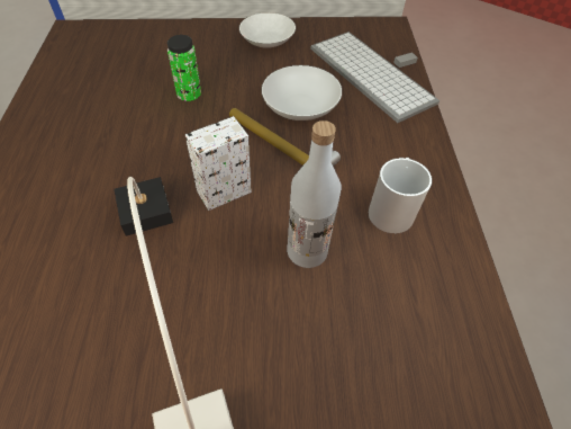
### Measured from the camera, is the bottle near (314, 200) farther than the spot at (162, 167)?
no

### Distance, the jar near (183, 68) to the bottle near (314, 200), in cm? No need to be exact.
54

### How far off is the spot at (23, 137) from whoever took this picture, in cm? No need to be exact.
97

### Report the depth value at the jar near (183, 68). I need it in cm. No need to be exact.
98

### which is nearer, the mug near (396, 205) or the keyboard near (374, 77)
mug

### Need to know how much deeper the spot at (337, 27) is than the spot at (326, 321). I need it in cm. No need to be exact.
55

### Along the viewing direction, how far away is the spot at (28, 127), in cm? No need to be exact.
99

